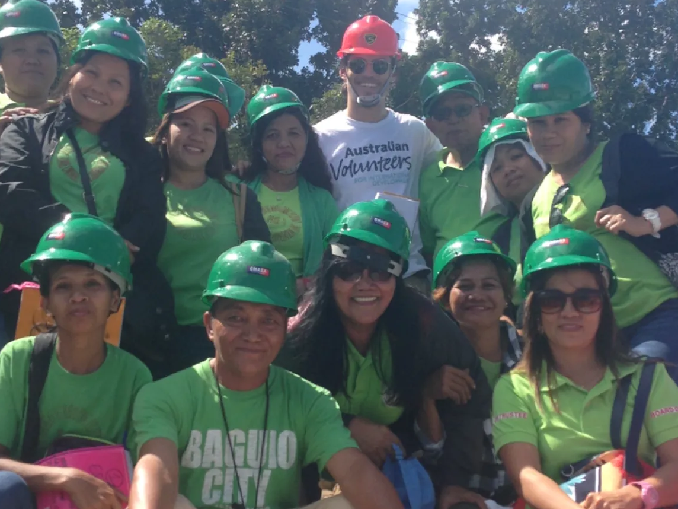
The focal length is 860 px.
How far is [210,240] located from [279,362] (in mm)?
716

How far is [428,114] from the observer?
538 centimetres

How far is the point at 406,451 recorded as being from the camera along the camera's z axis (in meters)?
3.86

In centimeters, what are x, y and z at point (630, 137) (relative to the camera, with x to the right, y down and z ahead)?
(139, -55, 418)

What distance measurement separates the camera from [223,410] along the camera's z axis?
10.9 feet

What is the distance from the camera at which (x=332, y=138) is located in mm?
5179

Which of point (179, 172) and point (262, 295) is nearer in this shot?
point (262, 295)

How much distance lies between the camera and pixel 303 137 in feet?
15.9

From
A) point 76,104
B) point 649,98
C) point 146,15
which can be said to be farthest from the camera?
point 649,98

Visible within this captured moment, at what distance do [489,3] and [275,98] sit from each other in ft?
68.3

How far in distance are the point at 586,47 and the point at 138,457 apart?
71.3 ft

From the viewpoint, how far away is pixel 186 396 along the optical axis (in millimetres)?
3311

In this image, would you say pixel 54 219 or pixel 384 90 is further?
pixel 384 90

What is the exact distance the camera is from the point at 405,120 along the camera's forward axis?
5277 millimetres

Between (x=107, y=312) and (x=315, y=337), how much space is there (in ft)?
3.01

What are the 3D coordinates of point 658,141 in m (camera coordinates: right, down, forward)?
(1.53, -0.54, 4.21)

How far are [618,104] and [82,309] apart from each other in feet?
67.2

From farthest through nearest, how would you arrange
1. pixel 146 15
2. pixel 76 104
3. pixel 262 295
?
1. pixel 146 15
2. pixel 76 104
3. pixel 262 295

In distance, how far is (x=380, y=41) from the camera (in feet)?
17.2

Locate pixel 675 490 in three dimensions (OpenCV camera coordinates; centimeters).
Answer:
(128, 89, 334)

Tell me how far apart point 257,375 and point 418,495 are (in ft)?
2.67

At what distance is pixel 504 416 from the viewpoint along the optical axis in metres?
3.57

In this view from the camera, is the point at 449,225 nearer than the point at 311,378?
No
